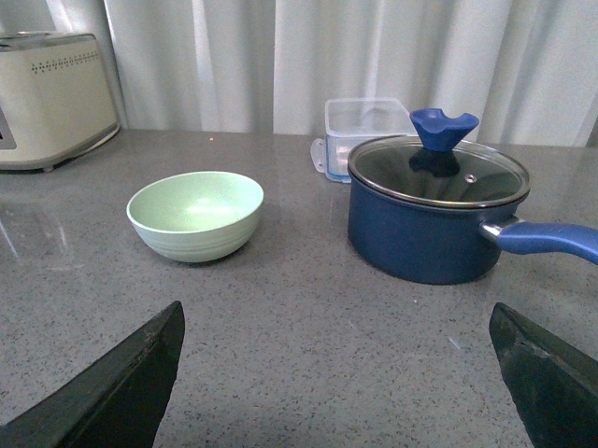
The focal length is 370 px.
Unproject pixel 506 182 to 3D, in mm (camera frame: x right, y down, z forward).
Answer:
(185, -41, 329)

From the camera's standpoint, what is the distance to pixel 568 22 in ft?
1.97

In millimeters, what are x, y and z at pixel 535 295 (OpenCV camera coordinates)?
(215, 61, 336)

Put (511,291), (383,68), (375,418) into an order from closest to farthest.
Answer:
1. (375,418)
2. (511,291)
3. (383,68)

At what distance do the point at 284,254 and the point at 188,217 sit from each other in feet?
0.41

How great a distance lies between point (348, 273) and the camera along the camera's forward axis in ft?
1.20

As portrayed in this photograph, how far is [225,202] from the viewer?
0.44m

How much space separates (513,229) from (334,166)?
294 millimetres

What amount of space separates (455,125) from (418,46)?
1.293ft

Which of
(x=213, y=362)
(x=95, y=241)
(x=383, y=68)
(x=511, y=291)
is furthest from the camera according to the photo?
(x=383, y=68)

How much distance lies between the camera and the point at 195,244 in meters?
0.34

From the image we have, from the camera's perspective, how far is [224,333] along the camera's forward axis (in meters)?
0.30

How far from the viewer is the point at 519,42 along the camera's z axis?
0.63 meters

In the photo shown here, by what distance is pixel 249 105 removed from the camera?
742 mm

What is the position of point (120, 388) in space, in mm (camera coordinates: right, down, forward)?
(-34, 30, 70)

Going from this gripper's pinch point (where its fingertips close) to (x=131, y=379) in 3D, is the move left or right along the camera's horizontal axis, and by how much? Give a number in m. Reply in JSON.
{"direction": "left", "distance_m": 0.041}

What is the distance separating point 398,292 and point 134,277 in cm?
25.2

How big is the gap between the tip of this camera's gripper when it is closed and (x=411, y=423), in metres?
0.18

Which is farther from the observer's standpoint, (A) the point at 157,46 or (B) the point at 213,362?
(A) the point at 157,46

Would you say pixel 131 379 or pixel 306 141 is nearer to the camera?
pixel 131 379

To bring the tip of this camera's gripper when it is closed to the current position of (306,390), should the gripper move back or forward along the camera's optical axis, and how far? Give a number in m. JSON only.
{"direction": "forward", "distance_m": 0.152}

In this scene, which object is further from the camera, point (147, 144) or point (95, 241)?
point (147, 144)

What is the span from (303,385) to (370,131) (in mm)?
569

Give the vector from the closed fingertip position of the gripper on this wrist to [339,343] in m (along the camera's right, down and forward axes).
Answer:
(0.023, 0.067, 0.188)

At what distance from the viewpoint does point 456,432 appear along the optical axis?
227 mm

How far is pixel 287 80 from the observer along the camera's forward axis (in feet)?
2.30

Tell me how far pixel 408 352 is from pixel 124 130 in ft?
2.45
